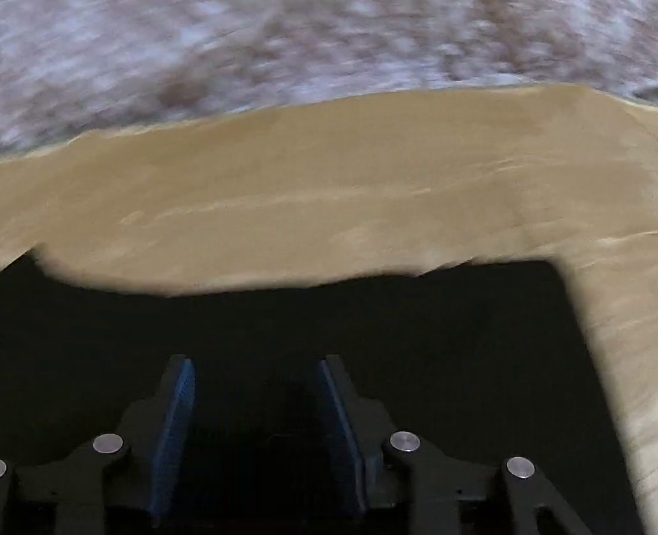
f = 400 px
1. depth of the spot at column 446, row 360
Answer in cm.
14.4 centimetres
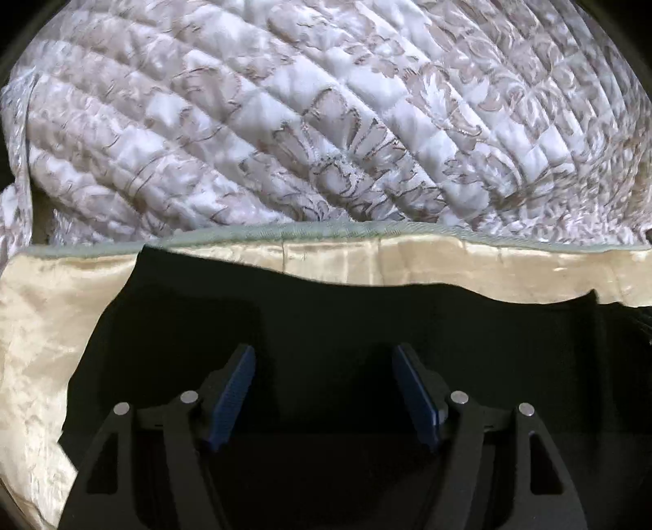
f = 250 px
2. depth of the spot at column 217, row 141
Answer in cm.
13.3 centimetres
